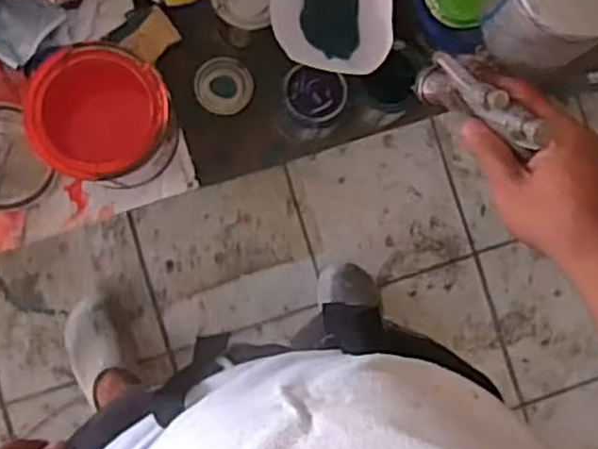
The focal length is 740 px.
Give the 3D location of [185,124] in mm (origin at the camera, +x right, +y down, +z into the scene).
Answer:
(-106, -95, 692)

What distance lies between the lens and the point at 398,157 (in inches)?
54.72

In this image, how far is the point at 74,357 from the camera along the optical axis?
1.289m

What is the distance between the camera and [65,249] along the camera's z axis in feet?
4.311

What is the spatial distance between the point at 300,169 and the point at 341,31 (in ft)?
2.344

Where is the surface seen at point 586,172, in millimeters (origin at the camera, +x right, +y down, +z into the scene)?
(181, -34, 463)

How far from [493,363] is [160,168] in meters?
0.970

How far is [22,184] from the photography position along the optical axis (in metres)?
0.655

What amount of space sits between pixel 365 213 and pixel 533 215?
2.996ft

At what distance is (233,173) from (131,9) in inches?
7.10

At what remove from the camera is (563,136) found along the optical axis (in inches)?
18.34

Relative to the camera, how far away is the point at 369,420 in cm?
35.6

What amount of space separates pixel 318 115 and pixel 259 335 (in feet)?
2.544

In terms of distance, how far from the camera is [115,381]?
123.2 centimetres

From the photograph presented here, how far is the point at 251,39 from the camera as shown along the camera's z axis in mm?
689

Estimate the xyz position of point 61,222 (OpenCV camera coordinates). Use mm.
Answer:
(-215, -3, 676)

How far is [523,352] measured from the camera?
1424mm
